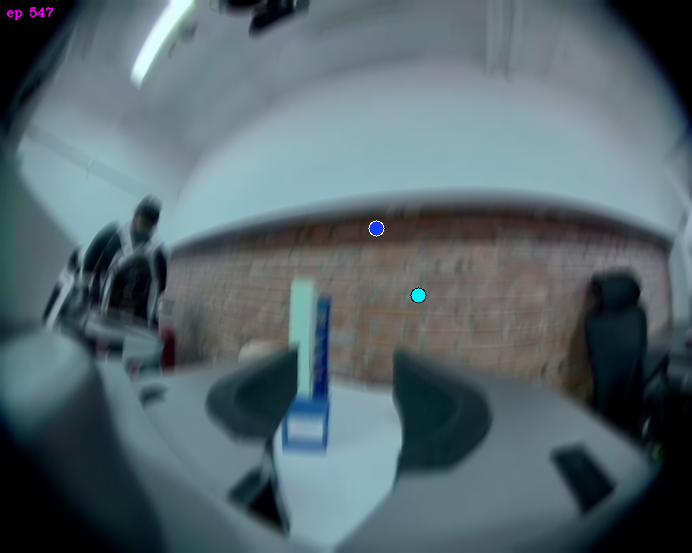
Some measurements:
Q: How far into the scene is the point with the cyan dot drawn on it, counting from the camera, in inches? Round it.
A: About 22 inches
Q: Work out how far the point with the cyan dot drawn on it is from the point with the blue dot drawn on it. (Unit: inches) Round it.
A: About 13 inches
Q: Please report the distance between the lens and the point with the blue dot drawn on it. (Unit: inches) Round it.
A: About 27 inches
